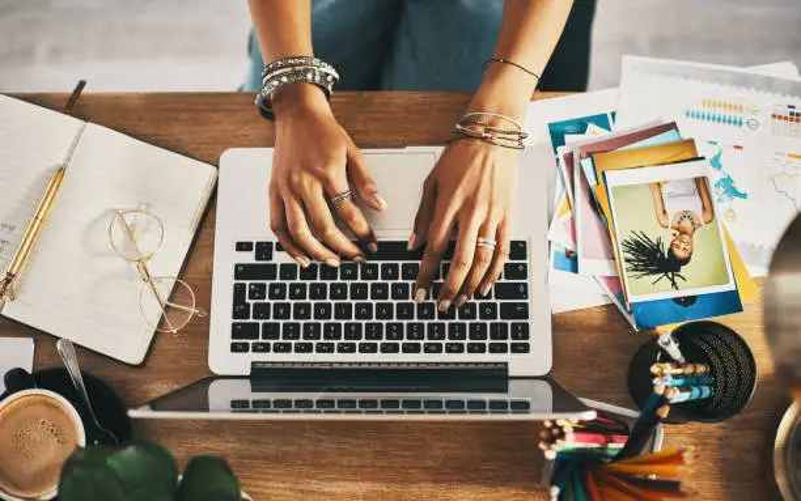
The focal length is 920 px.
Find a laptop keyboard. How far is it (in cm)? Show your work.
Position in the image: (372, 306)
Edges: (233, 298), (526, 314)
Span in pixels = sqrt((526 - 233)**2 + (314 - 298)**2) = 293 px
Actual span ~ 26.7 cm
Distance from the camera = focal length * actual span / span in pixels = 920 * 26.7 / 293 = 83.8 cm
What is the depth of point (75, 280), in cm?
85.8
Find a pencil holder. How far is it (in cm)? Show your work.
Position in the image: (717, 377)
Edges: (628, 373), (755, 372)
Span in pixels = sqrt((755 - 628)**2 + (373 - 372)**2) = 127 px
Actual span ~ 10.7 cm
Distance from the camera = focal length * actual span / span in pixels = 920 * 10.7 / 127 = 77.5 cm
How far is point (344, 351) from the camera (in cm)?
83.1
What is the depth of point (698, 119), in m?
0.89
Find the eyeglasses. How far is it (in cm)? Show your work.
Position in the image: (157, 289)
Edges: (122, 211), (181, 328)
Span in pixels = sqrt((181 - 122)**2 + (328 - 211)**2) = 131 px
Actual span ~ 12.3 cm
Distance from the camera = focal length * actual span / span in pixels = 920 * 12.3 / 131 = 86.4 cm
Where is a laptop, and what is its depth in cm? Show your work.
Position in the image: (371, 315)
Edges: (213, 308), (547, 327)
Span in pixels = sqrt((547 - 213)**2 + (327 - 308)**2) = 335 px
Actual span ~ 30.2 cm
Distance from the camera = focal length * actual span / span in pixels = 920 * 30.2 / 335 = 82.9 cm
